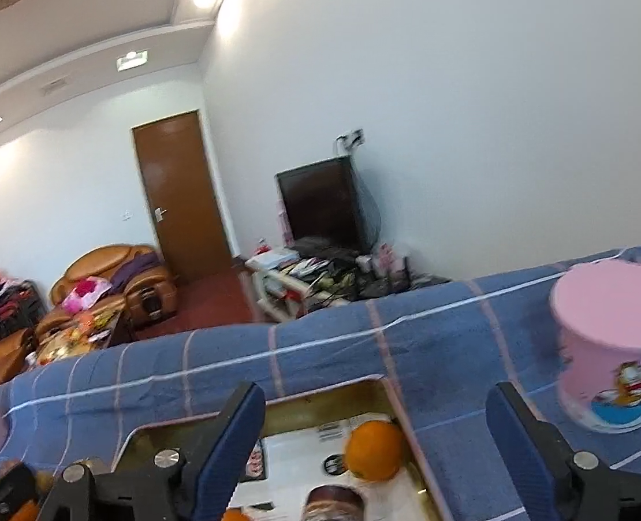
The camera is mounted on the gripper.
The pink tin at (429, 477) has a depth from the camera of 13.1 centimetres.
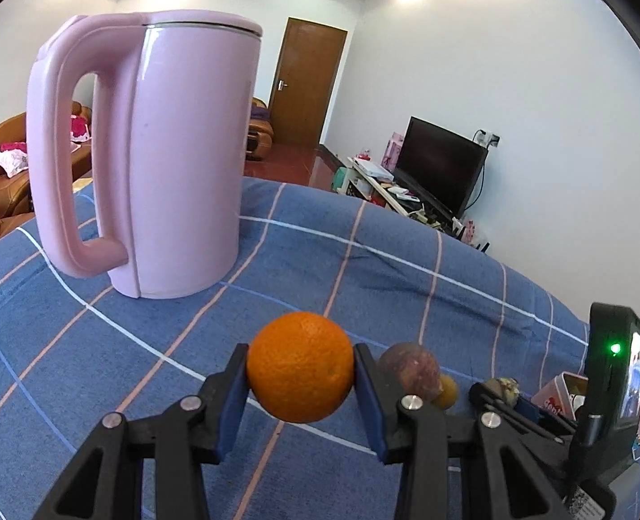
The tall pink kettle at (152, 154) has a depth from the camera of 13.5 centimetres.
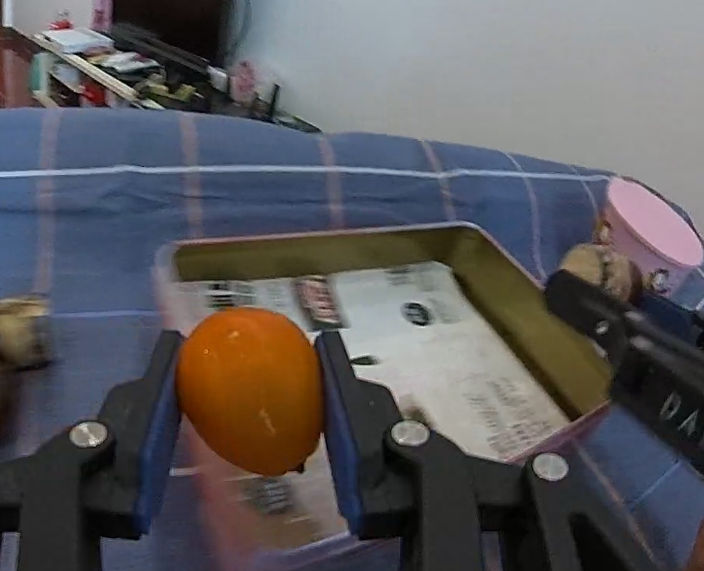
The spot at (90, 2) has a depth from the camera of 190.1 centimetres.
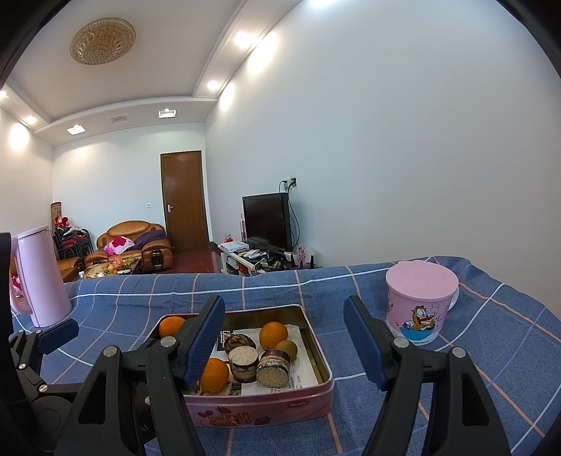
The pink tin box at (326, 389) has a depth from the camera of 14.2 centimetres.
